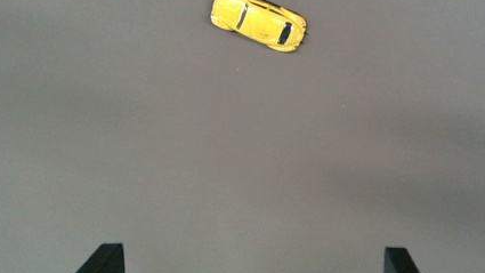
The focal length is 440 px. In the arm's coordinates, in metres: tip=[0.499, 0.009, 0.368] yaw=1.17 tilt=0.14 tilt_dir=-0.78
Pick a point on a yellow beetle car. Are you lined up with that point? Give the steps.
Yellow beetle car: pixel (242, 13)
Where the gripper would land: (290, 69)
Gap right in the picture ≈ -0.050 m
Gap up in the picture ≈ 0.069 m
Picture right, in the arm's axes = (cos(yaw), sin(yaw)) = (cos(1.17), sin(1.17)) = (0.390, 0.921)
Picture up, in the arm's axes = (-sin(yaw), cos(yaw)) = (-0.921, 0.390)
Move = gap right × picture right + gap up × picture up = -0.050 × (0.390, 0.921) + 0.069 × (-0.921, 0.390) = (-0.083, -0.019) m
Goal = tip + move = (0.499, 0.009) + (-0.083, -0.019) = (0.416, -0.010) m
Distance to move = √((-0.083)² + (-0.019)²) = 0.085 m
Lined up (within 0.02 m)? 0.085 ≥ 0.02, so no
